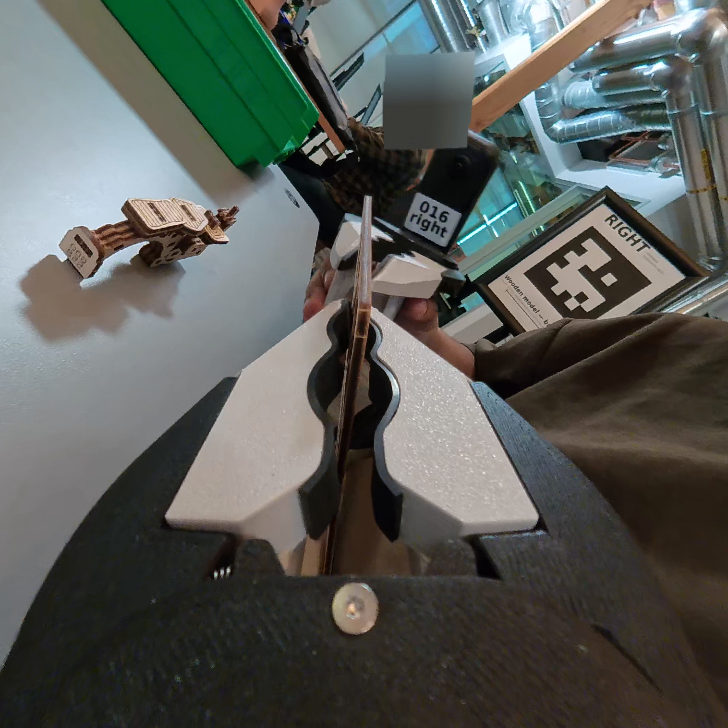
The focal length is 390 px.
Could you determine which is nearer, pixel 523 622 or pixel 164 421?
pixel 523 622

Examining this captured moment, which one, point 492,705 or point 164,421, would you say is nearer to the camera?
point 492,705

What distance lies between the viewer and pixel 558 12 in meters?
3.061

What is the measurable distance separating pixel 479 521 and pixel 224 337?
0.621ft

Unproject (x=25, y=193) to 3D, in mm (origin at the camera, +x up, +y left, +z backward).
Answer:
(70, 138, -153)

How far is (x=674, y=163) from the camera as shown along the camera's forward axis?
2772 millimetres

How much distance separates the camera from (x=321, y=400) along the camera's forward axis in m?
0.096

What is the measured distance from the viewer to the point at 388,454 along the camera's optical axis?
0.077 meters

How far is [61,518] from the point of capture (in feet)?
0.353

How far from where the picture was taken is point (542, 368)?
41.7cm

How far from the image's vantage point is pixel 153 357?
0.167m

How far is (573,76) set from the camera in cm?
323.9

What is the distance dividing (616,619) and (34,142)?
10.23 inches

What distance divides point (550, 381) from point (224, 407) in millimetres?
350

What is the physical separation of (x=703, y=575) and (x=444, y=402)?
9.02 inches

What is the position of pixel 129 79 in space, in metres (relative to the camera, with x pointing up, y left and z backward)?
(0.230, 0.189, -0.299)

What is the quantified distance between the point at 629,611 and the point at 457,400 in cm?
4.6

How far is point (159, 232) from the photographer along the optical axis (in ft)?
0.524

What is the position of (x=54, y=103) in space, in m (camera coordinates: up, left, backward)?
(0.141, 0.167, -0.201)

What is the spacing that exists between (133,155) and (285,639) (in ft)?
0.963
